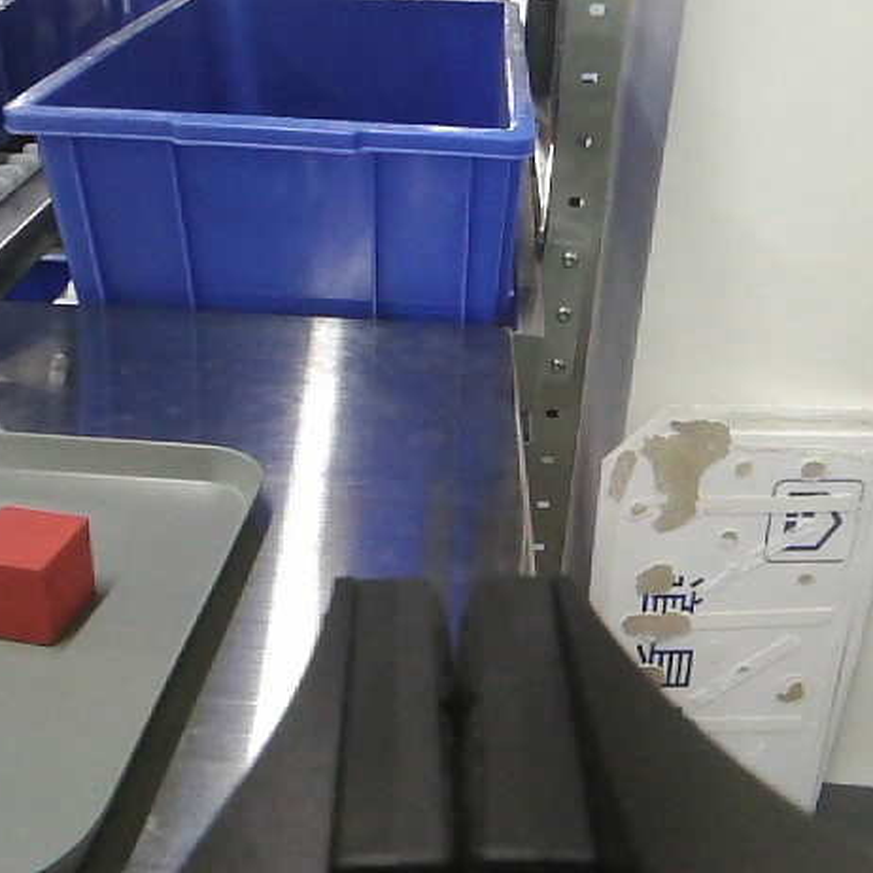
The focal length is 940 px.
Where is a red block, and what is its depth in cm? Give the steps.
Pixel: (23, 569)
Edges: (14, 639), (32, 511)
Apparent size = √((32 − 14)² + (639 − 511)²) = 129 px
Physical size ≈ 4.5 cm
Depth = focal length × physical size ÷ apparent size = 940 × 4.5 ÷ 129 = 32.8 cm
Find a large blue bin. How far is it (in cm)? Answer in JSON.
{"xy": [65, 8], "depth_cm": 113.1}
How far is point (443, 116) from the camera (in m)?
1.018
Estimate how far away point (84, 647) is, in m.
0.341
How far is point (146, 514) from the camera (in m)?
0.418
